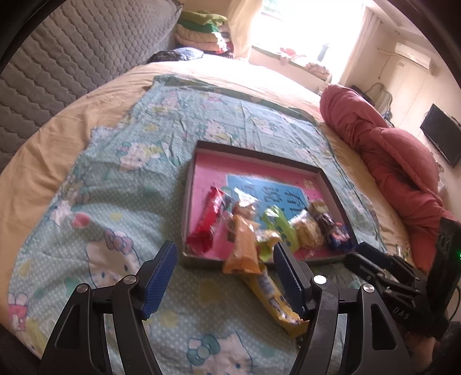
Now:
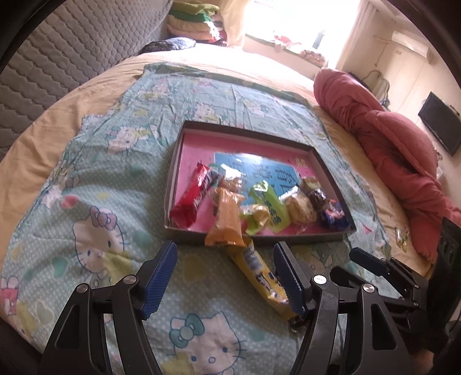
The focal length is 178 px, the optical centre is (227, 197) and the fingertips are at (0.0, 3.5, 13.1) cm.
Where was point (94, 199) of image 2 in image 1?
[106, 219]
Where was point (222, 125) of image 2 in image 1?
[234, 146]
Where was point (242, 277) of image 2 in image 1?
[256, 300]
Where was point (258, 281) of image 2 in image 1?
[270, 304]
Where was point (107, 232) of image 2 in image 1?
[123, 256]
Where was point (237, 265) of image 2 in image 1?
[251, 289]
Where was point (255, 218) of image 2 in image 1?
[269, 244]
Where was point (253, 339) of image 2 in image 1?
[264, 356]
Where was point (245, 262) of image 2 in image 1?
[259, 287]
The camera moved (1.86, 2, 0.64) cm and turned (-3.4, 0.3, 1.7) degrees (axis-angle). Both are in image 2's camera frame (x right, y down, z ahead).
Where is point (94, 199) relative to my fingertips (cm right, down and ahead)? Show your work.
Same point in image 1: (106, 219)
Lens distortion: too large to triangulate
Estimated depth ≈ 19.1 cm
Right of the camera ≈ -17.9 cm
Down from the camera ≈ 0.2 cm
Offset = (right, down, depth) - fingertips = (-17.9, 0.2, 19.1) - (0.0, 3.5, 13.1) = (-17.9, -3.3, 6.0) cm
Would closing now pinch that exact spot? no
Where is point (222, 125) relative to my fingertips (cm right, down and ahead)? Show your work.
Same point in image 1: (234, 146)
Lens distortion: too large to triangulate
Estimated depth ≈ 32.5 cm
Right of the camera ≈ -0.8 cm
Down from the camera ≈ -13.9 cm
Offset = (right, down, depth) - fingertips = (-0.8, -13.9, 32.5) - (0.0, 3.5, 13.1) = (-0.8, -17.4, 19.4) cm
Would closing now pinch that exact spot? no
